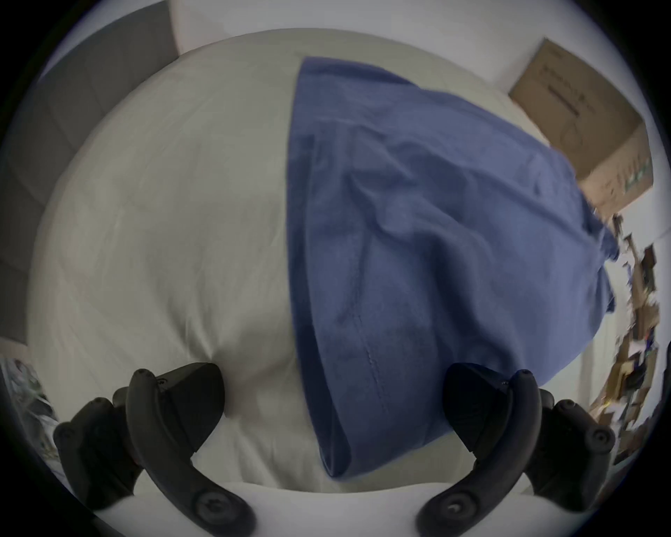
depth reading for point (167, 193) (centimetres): 9.7
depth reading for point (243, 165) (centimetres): 10.8
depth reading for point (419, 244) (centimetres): 10.3
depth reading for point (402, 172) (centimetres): 11.7
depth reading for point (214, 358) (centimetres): 8.3
